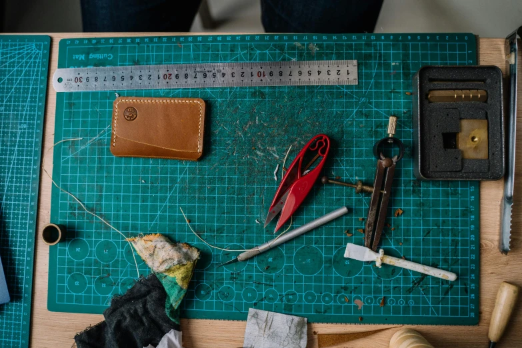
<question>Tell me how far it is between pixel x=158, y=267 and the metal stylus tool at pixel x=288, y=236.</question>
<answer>They're about 0.140 meters apart.</answer>
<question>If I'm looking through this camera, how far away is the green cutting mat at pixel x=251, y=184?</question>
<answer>Somewhere near 0.461 meters.</answer>
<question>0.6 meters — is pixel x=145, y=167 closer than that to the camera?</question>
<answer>Yep.</answer>
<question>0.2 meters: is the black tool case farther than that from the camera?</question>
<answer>Yep.</answer>
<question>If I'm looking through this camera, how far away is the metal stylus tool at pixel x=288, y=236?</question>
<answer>0.450 meters, roughly.</answer>
